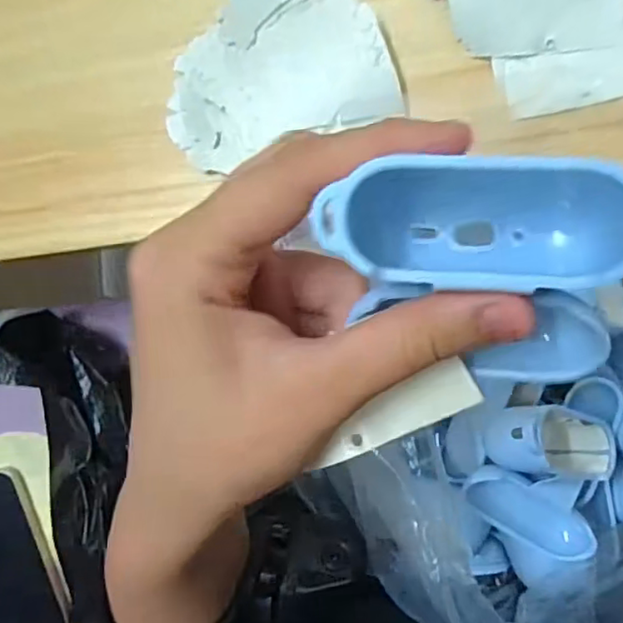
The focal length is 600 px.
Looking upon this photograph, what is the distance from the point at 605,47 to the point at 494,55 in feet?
0.164

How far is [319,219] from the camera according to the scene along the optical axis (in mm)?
133

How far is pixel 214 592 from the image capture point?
0.216 meters

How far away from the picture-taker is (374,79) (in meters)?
0.289

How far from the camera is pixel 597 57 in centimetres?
27.8

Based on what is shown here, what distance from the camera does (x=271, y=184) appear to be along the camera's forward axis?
0.142 meters

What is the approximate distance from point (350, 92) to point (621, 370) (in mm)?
213

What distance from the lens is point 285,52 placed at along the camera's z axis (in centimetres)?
29.5

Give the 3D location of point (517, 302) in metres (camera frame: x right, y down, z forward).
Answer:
(0.047, -0.002, 0.133)

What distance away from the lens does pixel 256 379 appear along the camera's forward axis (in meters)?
0.145

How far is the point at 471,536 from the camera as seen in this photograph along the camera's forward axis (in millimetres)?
274

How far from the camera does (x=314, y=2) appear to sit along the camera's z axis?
300 millimetres

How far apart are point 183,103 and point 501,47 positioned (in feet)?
0.531

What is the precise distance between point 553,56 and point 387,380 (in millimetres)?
217

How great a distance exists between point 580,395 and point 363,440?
16.8 cm

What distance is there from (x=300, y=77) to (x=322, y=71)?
0.43 inches

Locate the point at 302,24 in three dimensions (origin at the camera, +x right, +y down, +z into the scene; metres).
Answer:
(-0.002, -0.136, 0.297)

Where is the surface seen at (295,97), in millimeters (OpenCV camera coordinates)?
(-6, -100, 290)
